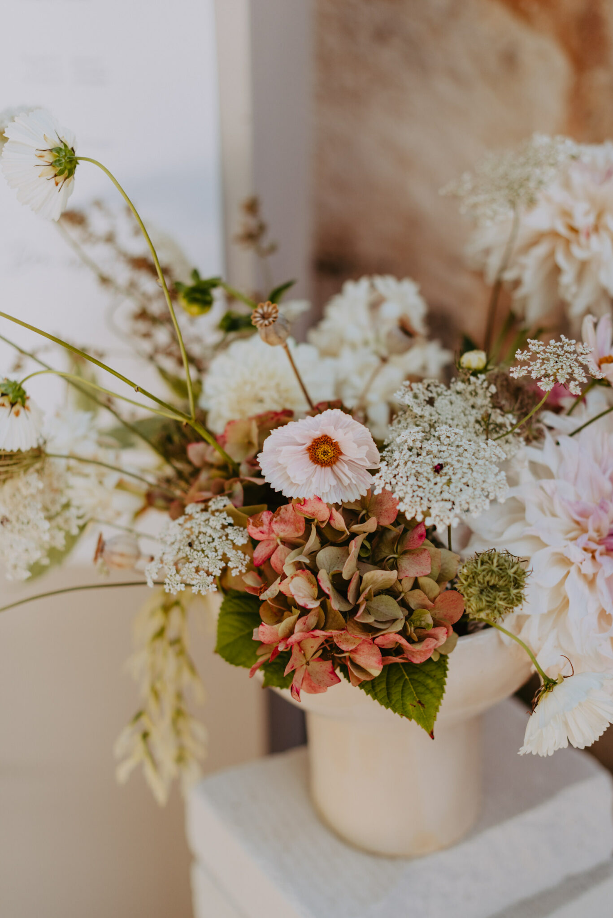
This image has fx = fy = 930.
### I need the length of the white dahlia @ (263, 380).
10.1 cm

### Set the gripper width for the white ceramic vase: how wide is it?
19.7 cm

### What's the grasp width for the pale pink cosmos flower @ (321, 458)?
7.0 cm

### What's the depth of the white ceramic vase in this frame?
68.9 cm

